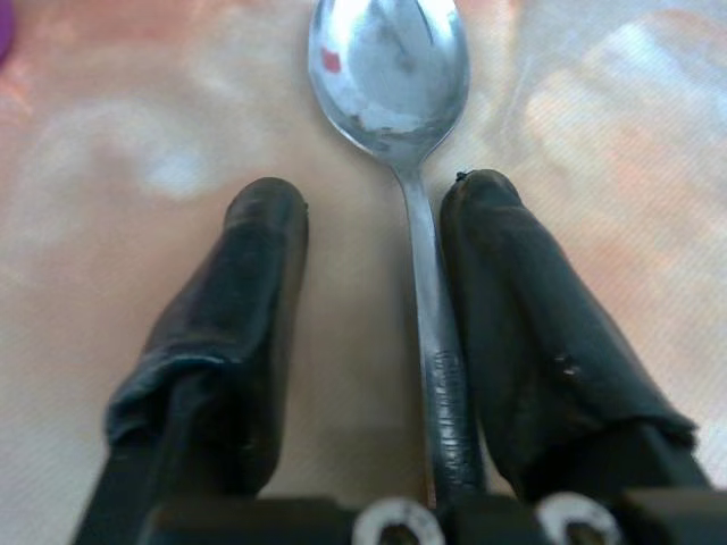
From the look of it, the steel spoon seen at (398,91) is 11.0 cm from the camera.
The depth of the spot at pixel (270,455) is 6.5 cm.
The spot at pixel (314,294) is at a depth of 9.7 cm.
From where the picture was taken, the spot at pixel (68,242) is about 10.3 cm away.
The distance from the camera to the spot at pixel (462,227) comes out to 8.2 cm.
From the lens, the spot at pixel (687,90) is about 11.5 cm away.
